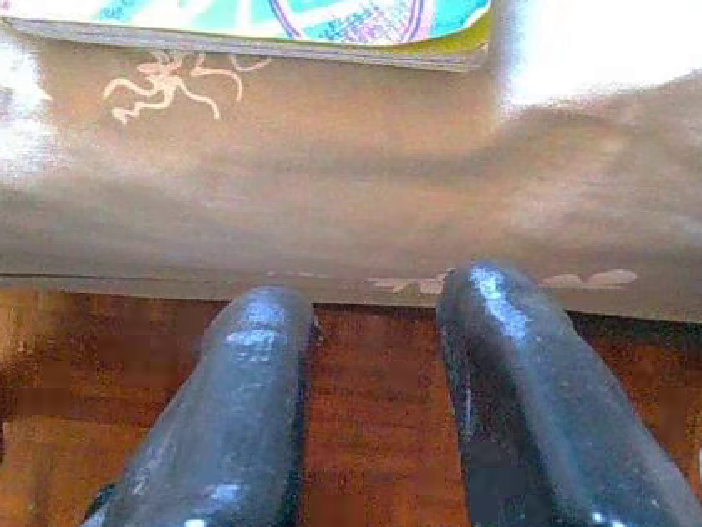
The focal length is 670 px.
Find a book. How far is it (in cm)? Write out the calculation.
Location: (418, 14)
Endpoints: (2, 15), (488, 15)
Span in pixels = 488 − 2 = 486 px
Real span ≈ 15.3 cm
Depth = focal length × real span / span in pixels = 670 × 15.3 / 486 = 21.1 cm
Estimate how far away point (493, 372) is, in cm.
7.2
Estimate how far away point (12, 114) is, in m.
0.225
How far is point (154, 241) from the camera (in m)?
0.266
